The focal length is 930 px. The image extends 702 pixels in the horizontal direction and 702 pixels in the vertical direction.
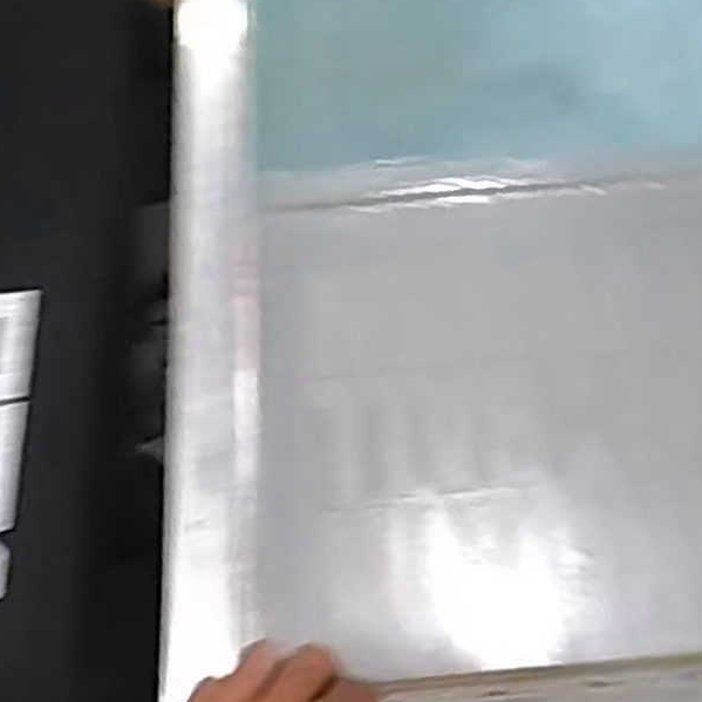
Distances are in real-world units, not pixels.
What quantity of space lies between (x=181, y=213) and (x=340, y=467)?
0.198 metres

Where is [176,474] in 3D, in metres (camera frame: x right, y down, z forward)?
(-0.099, 0.069, 0.559)

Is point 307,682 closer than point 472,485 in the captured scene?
Yes

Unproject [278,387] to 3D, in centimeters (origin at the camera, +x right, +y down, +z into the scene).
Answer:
(-4.3, 2.1, 59.1)

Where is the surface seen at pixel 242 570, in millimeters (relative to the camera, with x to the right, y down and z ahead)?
(-60, 122, 552)

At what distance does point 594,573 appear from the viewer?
1.779 feet

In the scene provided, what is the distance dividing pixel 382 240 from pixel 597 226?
13.9cm

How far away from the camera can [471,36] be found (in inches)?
26.55

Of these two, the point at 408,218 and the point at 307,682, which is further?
the point at 408,218

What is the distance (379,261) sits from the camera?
591mm

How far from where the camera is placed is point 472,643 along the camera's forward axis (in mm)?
540

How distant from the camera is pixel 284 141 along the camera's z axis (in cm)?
66.4

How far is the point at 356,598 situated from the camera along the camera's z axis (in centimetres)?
55.7

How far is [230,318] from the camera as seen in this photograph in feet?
1.998

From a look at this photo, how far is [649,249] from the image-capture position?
577 mm

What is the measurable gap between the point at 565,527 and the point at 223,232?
29.1cm

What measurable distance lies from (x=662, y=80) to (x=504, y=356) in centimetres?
25.0

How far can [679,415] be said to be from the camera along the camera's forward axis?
0.562m

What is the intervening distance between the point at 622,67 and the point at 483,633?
405 millimetres

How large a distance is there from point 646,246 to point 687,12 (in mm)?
210

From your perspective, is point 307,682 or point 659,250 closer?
point 307,682
